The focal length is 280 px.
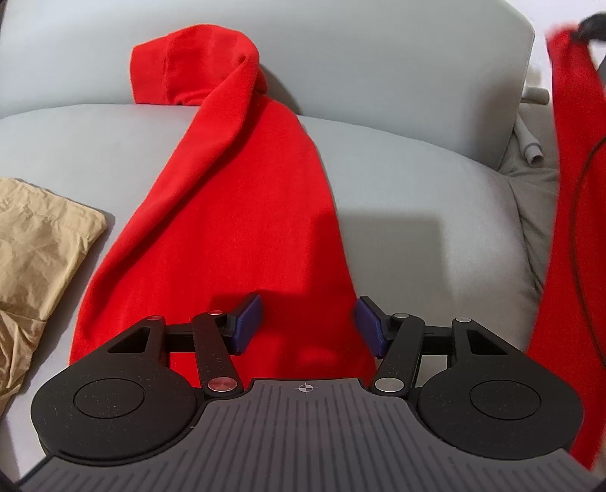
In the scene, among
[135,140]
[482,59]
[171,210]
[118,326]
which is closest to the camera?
[118,326]

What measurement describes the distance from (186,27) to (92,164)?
0.17 m

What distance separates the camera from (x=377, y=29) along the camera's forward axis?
226 millimetres

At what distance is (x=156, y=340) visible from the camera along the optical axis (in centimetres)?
7.8

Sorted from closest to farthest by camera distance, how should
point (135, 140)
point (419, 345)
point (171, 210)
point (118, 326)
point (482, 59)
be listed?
point (419, 345) → point (118, 326) → point (171, 210) → point (135, 140) → point (482, 59)

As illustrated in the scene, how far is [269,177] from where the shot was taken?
7.86 inches

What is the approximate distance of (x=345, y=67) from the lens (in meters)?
0.25

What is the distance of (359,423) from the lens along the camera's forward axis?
1.95 inches

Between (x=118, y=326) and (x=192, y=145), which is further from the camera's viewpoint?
(x=192, y=145)

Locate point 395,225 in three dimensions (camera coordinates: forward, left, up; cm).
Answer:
(20.4, -6.4, 0.9)

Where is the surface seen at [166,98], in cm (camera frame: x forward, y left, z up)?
(23.9, 15.2, 14.6)

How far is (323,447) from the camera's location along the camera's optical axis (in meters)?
0.04

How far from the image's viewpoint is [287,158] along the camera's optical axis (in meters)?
0.21

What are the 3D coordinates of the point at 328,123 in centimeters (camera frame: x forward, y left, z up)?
(26.6, -1.7, 11.4)

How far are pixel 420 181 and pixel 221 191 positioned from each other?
0.17 meters

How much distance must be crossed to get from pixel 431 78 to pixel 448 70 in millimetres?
26

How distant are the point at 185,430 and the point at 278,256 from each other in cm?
12.7

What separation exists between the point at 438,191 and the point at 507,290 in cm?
11.2

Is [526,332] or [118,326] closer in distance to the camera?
[118,326]

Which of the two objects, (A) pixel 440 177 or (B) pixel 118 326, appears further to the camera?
(A) pixel 440 177

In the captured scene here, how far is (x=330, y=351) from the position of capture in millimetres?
141

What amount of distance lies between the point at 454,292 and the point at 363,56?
243 mm

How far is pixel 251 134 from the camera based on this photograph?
21.9 cm
